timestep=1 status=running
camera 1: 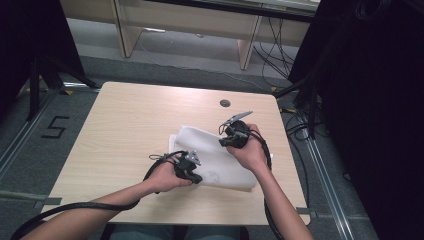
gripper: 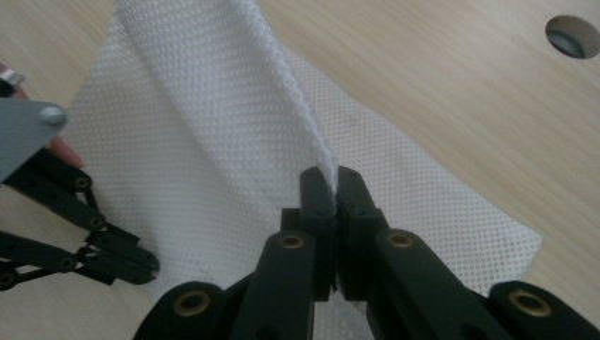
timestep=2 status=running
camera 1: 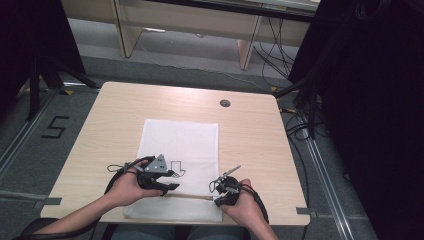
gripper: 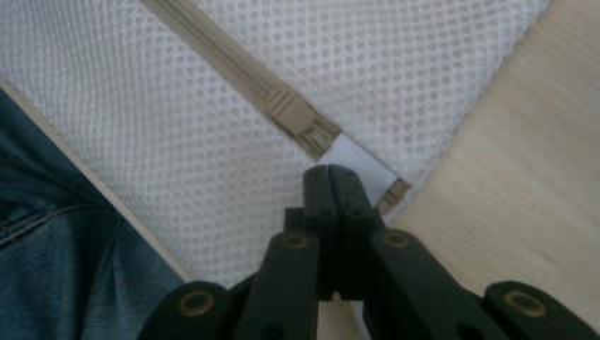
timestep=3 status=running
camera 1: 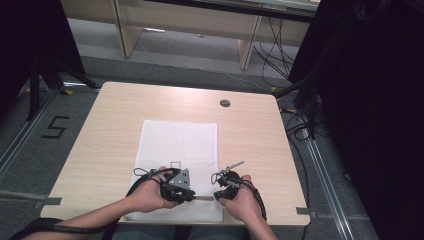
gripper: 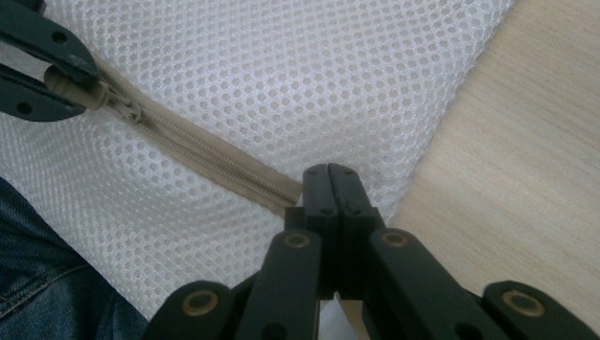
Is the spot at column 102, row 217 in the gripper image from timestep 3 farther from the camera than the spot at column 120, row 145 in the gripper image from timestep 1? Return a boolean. False
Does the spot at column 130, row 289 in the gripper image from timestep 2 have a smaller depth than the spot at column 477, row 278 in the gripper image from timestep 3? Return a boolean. False
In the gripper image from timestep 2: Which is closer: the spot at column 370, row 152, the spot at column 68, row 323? The spot at column 370, row 152
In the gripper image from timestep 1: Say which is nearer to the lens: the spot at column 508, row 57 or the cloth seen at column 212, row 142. The cloth seen at column 212, row 142
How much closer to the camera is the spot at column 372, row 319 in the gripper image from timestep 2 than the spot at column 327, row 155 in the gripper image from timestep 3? 33 millimetres
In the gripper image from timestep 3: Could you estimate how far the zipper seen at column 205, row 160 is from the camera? 106 millimetres
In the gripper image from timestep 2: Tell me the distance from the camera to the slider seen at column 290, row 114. 116 millimetres
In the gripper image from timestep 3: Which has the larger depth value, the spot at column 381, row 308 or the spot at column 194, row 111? The spot at column 194, row 111
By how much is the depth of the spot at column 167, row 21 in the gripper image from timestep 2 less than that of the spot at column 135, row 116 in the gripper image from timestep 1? 64 millimetres
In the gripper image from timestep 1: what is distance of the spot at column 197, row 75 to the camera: 157 millimetres
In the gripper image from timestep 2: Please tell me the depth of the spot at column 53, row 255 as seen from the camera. 181 millimetres
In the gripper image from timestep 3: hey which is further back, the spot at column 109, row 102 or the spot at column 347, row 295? The spot at column 109, row 102
